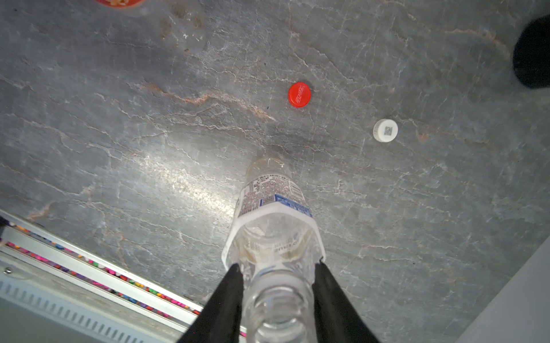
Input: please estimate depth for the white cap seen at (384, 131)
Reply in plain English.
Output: The white cap seen at (384, 131) has a depth from the camera of 26.5 centimeters.
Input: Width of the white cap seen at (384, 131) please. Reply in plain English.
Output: The white cap seen at (384, 131) is approximately 3.2 centimeters in width.
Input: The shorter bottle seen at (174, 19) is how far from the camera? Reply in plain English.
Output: The range from the camera to the shorter bottle seen at (174, 19) is 23.3 centimeters.
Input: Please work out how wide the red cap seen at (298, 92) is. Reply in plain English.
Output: A grasp on the red cap seen at (298, 92) requires a jaw opening of about 3.0 centimeters.
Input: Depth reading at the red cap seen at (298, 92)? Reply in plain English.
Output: Relative to the camera, the red cap seen at (298, 92) sits at a depth of 24.8 centimeters.
